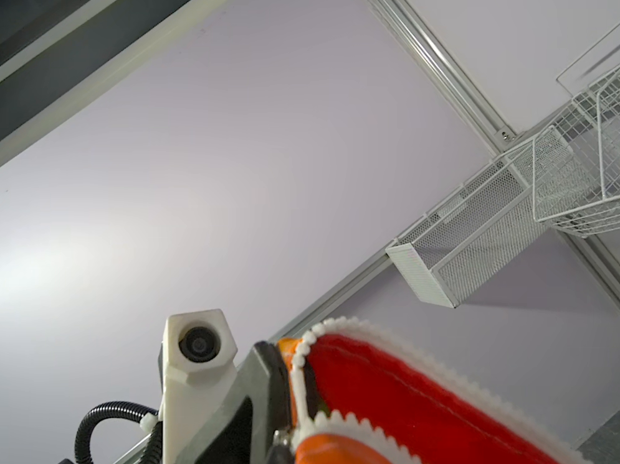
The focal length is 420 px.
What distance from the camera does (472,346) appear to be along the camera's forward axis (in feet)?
2.36

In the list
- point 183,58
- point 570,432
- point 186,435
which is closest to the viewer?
point 186,435

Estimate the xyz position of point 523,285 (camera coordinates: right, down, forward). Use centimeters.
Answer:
(36.3, 8.5, 73.6)

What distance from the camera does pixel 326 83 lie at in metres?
0.79

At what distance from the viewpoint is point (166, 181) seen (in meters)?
0.75

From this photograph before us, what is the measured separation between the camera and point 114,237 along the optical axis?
0.73m

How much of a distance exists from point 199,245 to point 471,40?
55.7 cm

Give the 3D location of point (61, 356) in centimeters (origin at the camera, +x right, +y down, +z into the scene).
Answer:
(-42.5, 19.9, 69.9)

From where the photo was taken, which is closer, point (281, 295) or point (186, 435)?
point (186, 435)

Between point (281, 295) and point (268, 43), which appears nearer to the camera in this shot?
point (281, 295)

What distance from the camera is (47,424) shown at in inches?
26.83

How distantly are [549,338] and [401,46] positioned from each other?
21.72 inches

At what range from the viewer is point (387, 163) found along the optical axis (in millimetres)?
764

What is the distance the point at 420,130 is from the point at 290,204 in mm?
270

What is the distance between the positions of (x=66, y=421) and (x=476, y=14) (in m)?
0.90

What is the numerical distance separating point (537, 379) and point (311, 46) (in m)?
0.68

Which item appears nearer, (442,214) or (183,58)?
(442,214)

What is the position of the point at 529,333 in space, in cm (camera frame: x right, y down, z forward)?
(36.8, 16.0, 72.4)

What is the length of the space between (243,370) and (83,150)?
0.76 meters

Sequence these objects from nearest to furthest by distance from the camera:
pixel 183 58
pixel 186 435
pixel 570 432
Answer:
pixel 186 435 → pixel 570 432 → pixel 183 58

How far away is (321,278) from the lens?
0.73 meters

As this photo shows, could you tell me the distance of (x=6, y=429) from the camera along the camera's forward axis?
2.226 ft

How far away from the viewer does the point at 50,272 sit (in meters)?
0.72
